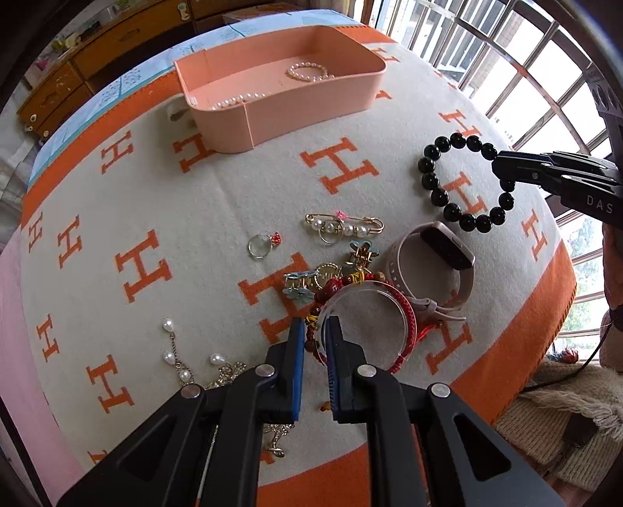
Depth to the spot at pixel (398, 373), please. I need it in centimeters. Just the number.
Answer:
14.3
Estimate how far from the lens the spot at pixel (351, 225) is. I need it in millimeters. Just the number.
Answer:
159
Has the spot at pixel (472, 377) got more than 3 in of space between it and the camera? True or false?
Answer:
True
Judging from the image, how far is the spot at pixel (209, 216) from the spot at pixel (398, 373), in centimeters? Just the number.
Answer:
17.2
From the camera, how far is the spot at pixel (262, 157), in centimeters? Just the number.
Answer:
17.3
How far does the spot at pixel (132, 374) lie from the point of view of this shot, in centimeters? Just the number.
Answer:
13.1
